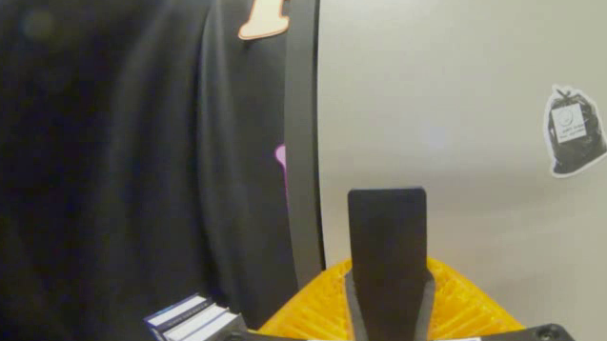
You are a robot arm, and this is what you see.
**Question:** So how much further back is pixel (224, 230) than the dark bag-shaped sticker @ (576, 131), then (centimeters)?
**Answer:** 73.4

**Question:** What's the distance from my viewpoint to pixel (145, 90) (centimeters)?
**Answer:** 76.3

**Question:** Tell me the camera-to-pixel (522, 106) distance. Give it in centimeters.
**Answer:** 12.0

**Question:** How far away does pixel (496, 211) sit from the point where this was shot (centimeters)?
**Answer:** 13.0

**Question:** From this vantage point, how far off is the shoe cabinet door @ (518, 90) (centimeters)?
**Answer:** 12.0

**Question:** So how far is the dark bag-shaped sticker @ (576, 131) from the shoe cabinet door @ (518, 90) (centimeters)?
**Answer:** 4.1

